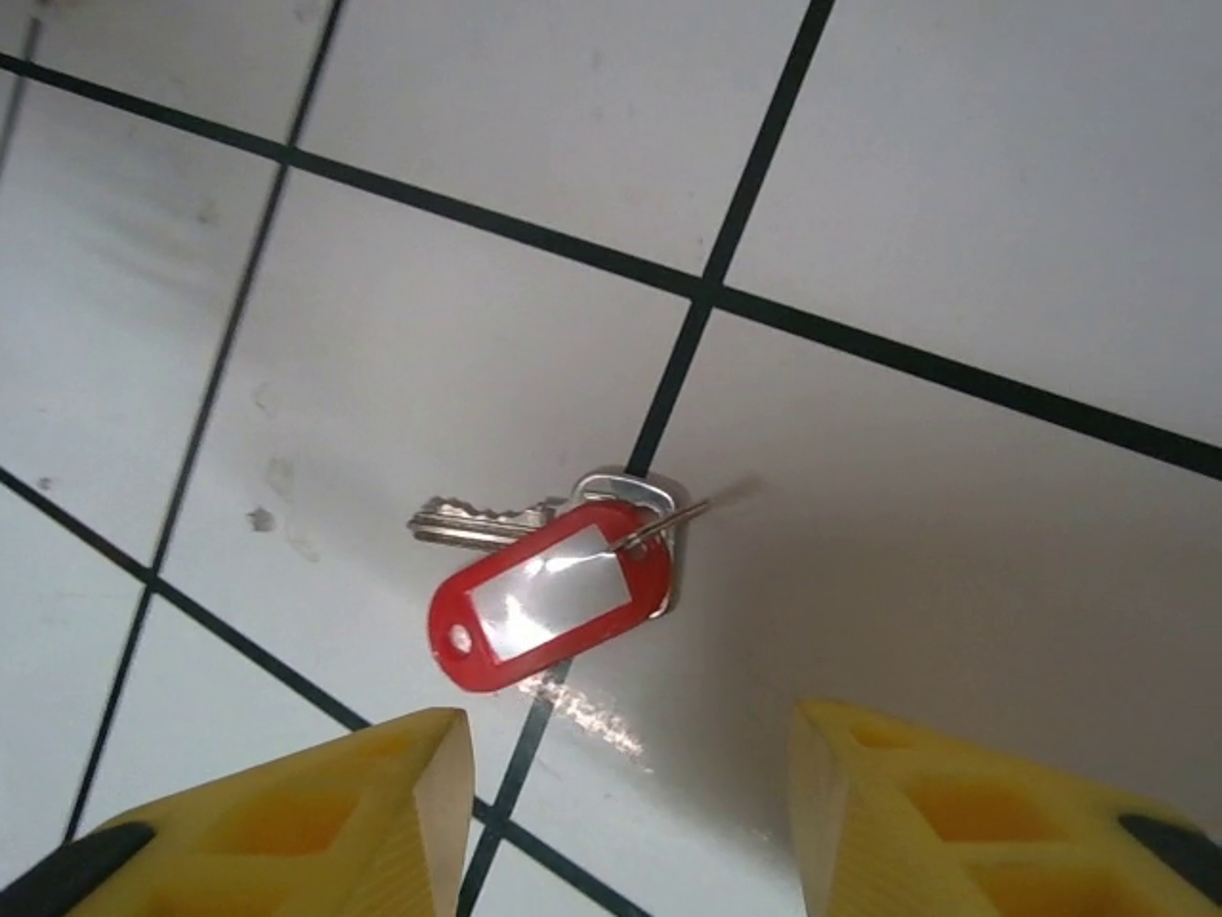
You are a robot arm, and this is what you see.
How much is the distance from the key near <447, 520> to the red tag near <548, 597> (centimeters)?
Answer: 2.6 centimeters
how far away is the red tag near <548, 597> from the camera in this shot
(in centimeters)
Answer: 13.0 centimeters
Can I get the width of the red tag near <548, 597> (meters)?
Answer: 0.022 meters
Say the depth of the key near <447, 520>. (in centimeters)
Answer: 14.1 centimeters
